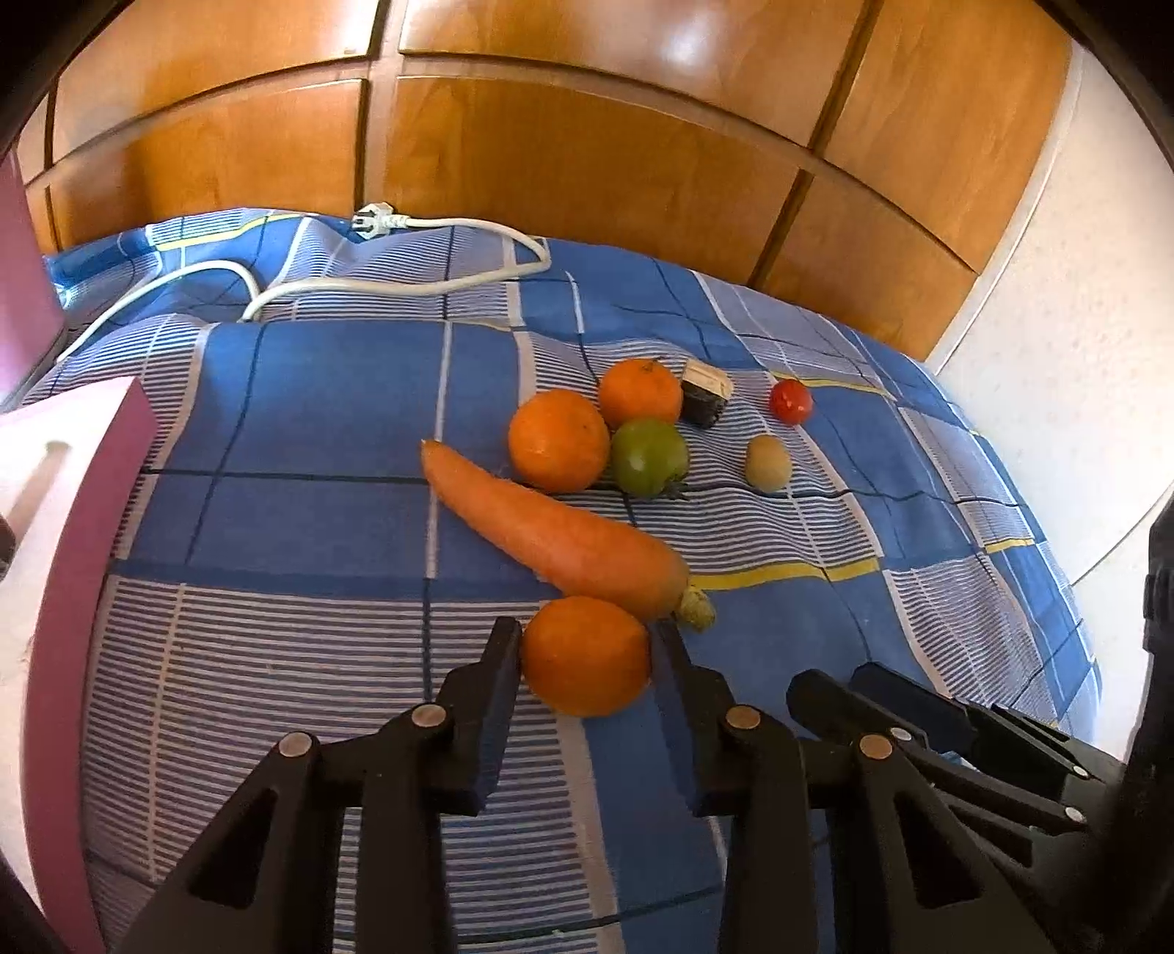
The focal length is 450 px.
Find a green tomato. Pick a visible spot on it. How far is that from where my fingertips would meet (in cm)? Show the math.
Where the fingertips would meet: pixel (581, 628), depth ≈ 13.1 cm
Green tomato: pixel (650, 455), depth ≈ 17.1 cm
Ahead = object depth - fingertip depth = 17.1 - 13.1 = 4.0 cm
Right of the fingertips ≈ 2.6 cm
Down from the fingertips ≈ -5.6 cm
Total distance = √(ahead² + right² + down²) = √(4.0² + 2.6² + (-5.6)²) = 7.4 cm
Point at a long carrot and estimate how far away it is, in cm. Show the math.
Location: (588, 555)
Edges: (433, 488), (681, 596)
Apparent span = √((681 - 433)² + (596 - 488)²) = 270 px
Real span ≈ 8.9 cm
Depth = focal length × real span / apparent span = 450 × 8.9 / 270 = 14.8 cm
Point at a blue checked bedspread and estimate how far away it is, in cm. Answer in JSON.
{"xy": [291, 581], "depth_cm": 12.4}
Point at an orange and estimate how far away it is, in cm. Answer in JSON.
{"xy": [585, 650], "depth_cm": 10.4}
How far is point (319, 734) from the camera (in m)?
0.099
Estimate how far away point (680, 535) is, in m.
0.179
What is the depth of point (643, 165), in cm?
29.5
